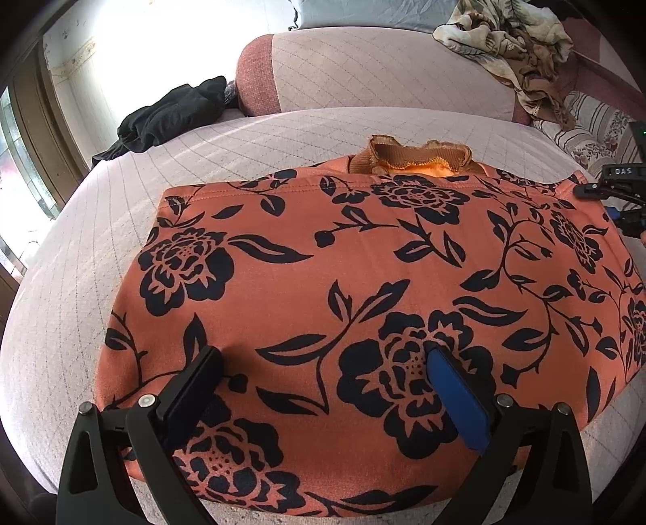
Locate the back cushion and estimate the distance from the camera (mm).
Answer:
[384,69], 389 mm

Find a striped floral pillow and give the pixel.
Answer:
(598, 129)

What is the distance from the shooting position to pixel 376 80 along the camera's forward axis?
41.0 centimetres

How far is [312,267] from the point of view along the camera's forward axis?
13.1cm

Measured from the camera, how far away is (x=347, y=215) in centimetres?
15.4

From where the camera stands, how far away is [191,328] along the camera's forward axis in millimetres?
115

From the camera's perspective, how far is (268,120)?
39.8 cm

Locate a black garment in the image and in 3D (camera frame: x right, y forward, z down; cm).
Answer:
(170, 113), at (-31.5, 35.5, -33.7)

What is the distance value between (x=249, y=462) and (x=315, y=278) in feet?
0.307

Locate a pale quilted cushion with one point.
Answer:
(81,303)

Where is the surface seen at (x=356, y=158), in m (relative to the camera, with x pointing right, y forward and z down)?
(0.033, 0.223, -0.117)

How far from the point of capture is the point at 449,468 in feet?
0.215

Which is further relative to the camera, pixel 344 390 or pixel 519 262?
pixel 519 262

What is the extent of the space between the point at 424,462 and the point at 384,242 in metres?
0.114

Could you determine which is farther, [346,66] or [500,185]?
[346,66]

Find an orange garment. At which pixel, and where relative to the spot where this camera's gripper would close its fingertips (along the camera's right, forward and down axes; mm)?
[343,263], offset (11, 2, -42)

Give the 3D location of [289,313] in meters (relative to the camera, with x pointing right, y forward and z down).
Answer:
(-0.016, 0.118, 0.017)

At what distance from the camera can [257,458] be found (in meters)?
0.077

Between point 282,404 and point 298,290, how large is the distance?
57mm

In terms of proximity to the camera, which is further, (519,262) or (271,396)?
(519,262)

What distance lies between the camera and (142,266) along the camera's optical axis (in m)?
0.136

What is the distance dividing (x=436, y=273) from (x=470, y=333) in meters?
0.039
